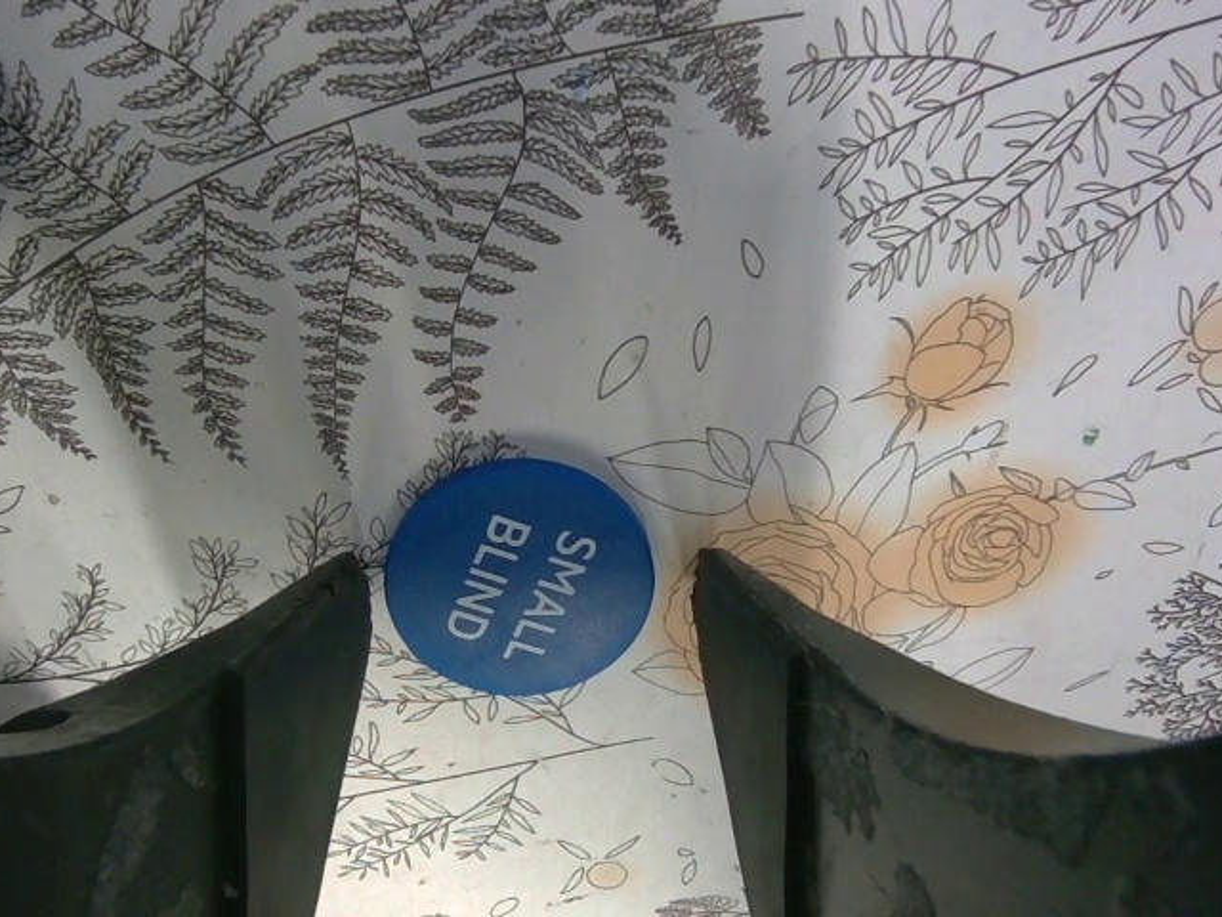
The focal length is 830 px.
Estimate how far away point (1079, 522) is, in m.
0.151
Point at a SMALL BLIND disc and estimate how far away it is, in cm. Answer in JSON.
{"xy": [520, 554], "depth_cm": 14.7}
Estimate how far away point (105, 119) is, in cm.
11.8
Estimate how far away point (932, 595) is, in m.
0.157
